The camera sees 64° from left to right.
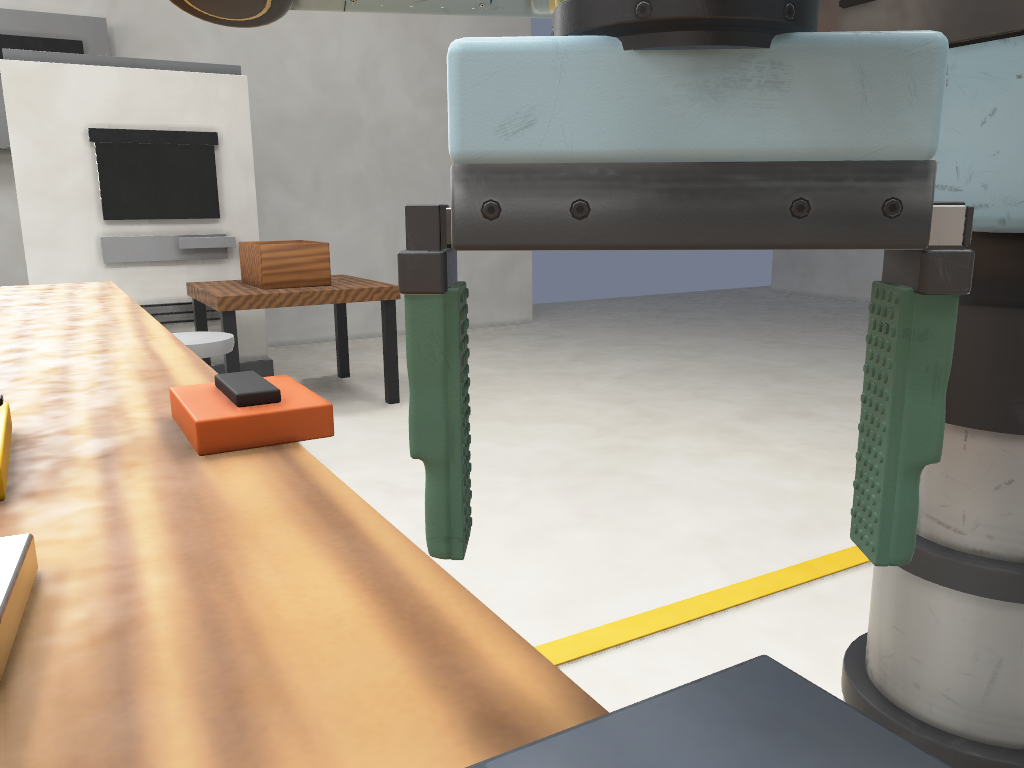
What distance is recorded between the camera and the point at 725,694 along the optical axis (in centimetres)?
21.1

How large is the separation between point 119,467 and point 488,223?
402 mm

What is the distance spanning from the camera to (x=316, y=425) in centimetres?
55.9

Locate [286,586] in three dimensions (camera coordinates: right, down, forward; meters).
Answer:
(-0.094, 0.085, 0.343)

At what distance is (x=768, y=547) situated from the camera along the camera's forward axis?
2454 mm

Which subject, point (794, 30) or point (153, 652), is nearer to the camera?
point (794, 30)

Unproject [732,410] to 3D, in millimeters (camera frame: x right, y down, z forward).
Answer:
(1103, 133, 4097)

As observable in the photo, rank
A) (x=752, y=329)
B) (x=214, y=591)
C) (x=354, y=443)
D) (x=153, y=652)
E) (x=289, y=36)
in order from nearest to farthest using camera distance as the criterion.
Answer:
(x=153, y=652), (x=214, y=591), (x=354, y=443), (x=289, y=36), (x=752, y=329)

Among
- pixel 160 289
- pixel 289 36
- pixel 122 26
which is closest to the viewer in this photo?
pixel 160 289

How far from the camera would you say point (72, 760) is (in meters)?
0.235

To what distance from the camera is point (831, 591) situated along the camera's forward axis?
2.171 metres

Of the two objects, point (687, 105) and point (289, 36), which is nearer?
point (687, 105)

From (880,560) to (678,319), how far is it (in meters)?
7.340

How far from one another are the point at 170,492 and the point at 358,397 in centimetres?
406.5

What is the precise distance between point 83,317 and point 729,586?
1682 millimetres

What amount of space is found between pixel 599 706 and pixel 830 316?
780.9cm

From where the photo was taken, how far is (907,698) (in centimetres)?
44.3

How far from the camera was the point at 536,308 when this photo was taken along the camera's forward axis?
8319 mm

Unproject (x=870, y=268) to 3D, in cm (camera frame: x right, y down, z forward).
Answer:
(367.7, -118.5, 840.2)

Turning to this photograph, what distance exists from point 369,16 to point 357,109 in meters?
0.678

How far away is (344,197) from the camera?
623.9 centimetres

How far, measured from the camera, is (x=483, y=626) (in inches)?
12.13

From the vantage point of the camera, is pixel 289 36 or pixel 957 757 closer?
pixel 957 757
